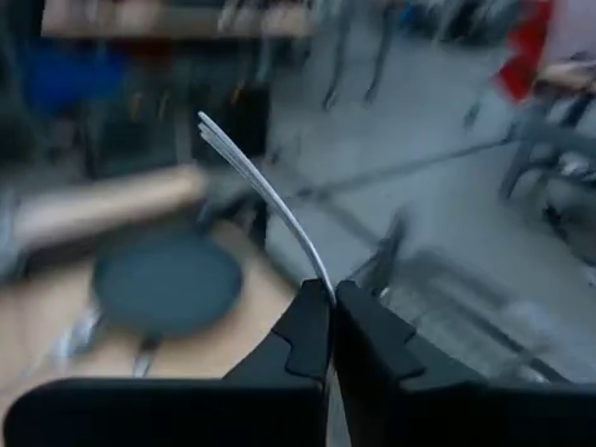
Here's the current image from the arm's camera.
From where the picture was taken, pixel (455,76) is about 5.08m away.
Seen from the camera, pixel (509,193) lies further off than pixel (6,113) by about 0.42m.
Pixel (448,124) has a depth from the camera of 3.68m.
